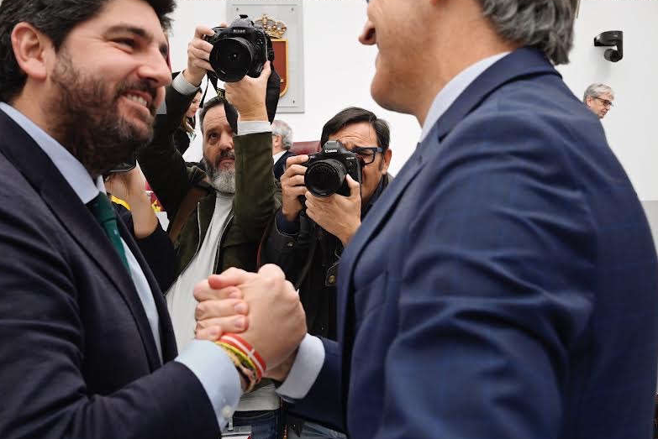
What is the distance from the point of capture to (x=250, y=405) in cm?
228

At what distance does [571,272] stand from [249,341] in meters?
0.44

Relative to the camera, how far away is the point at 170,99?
7.69 ft

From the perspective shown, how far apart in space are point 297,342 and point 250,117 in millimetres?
1201

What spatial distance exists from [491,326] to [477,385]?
0.05 meters

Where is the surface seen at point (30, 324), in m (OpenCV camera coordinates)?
(-0.30, 0.10, 0.88)

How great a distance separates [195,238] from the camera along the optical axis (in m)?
2.50

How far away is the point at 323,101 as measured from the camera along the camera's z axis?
6.96m

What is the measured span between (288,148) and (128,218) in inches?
55.8

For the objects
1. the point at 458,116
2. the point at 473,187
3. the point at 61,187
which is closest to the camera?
the point at 473,187

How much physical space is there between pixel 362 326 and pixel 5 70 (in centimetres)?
68

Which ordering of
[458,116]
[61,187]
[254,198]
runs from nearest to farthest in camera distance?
[458,116] < [61,187] < [254,198]

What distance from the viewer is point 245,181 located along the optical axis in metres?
2.32

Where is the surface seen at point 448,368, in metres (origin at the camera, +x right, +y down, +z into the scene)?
(0.09, 0.11, 0.67)

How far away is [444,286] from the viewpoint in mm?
698

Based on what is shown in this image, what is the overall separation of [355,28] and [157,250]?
5.13 metres

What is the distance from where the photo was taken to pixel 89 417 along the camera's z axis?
871 millimetres

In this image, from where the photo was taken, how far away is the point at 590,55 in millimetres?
7083

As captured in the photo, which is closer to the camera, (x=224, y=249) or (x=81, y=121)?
(x=81, y=121)

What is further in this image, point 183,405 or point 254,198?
point 254,198

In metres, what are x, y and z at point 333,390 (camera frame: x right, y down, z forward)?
(0.01, 0.23, 1.19)

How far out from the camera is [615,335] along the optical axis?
30.9 inches

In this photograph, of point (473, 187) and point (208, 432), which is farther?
point (208, 432)
